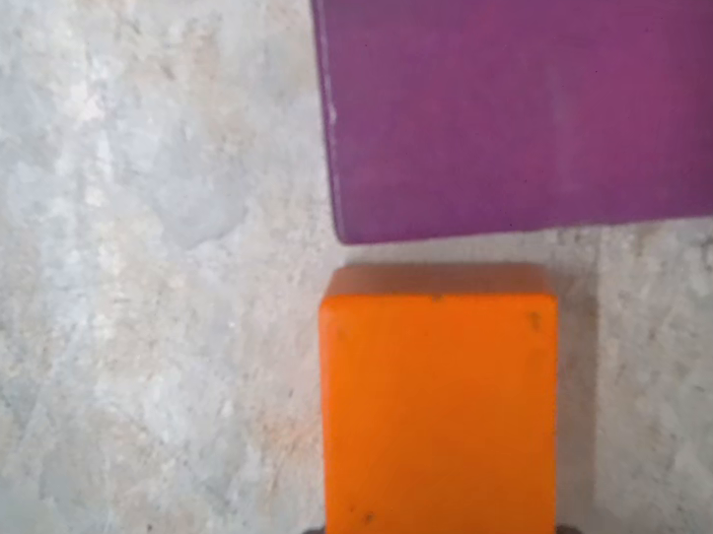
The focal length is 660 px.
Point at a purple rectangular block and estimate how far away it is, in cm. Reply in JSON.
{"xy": [583, 87], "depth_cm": 7.9}
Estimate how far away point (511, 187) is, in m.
0.080
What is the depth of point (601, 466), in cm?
10.2
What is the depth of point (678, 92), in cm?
7.9
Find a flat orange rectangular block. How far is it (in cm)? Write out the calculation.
Pixel: (440, 424)
Endpoints: (325, 500), (555, 500)
Size in the image = 555 - 325 = 230 px
Actual size ≈ 2.8 cm
Depth = focal length · actual size / size in the image = 660 · 2.8 / 230 = 8.0 cm
